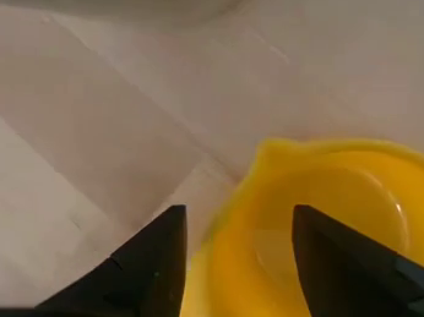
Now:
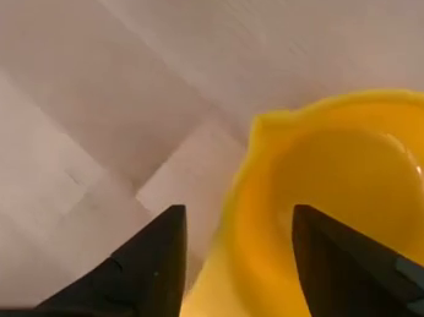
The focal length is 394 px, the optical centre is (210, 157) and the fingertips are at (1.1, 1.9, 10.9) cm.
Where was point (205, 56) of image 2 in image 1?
[201, 105]
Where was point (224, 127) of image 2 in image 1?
[220, 171]
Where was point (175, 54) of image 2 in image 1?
[172, 103]
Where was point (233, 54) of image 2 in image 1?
[229, 102]
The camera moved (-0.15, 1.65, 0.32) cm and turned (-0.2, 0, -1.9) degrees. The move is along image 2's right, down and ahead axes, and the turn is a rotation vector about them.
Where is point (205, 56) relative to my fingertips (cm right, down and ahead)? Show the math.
In image 1: (201, 105)
Lens distortion: small
Without the rotation = (201, 105) rotated by (0.2, 0, 1.9) degrees = (203, 103)
Disparity in y = 103 − 56 = 47 px
Pixels from centre = 103 − 157 = -54 px
Depth = (focal length × move down − pixels from centre × move ahead) / disparity = (394 × 1.65 − (-54) × 0.32) / 47 = (650.1 − (-17.28)) / 47 = 667.38 / 47 = 14.2 cm
Right of the camera = (x − centre x) × depth / focal length = (205 − 210) × 14.2 / 394 = -0.2 cm
Down from the camera = (y − centre y) × depth / focal length = (56 − 157) × 14.2 / 394 = -3.6 cm
From the fingertips = (right, down, depth) − fingertips = (-0.2, -3.6, 14.2) − (1.1, 1.9, 10.9) = (-1.3, -5.5, 3.3) cm
Is that point where the fingertips would close? no
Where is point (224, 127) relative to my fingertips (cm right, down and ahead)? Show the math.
In image 1: (220, 171)
Lens distortion: small
Without the rotation = (220, 171) rotated by (0.2, 0, 1.9) degrees = (220, 170)
Disparity in y = 170 − 127 = 43 px
Pixels from centre = 170 − 157 = 13 px
Depth = (focal length × move down − pixels from centre × move ahead) / disparity = (394 × 1.65 − 13 × 0.32) / 43 = (650.1 − 4.16) / 43 = 645.94 / 43 = 15.0 cm
Right of the camera = (x − centre x) × depth / focal length = (224 − 210) × 15.0 / 394 = 0.5 cm
Down from the camera = (y − centre y) × depth / focal length = (127 − 157) × 15.0 / 394 = -1.1 cm
From the fingertips = (right, down, depth) − fingertips = (0.5, -1.1, 15.0) − (1.1, 1.9, 10.9) = (-0.6, -3.0, 4.1) cm
Is that point where the fingertips would close? no
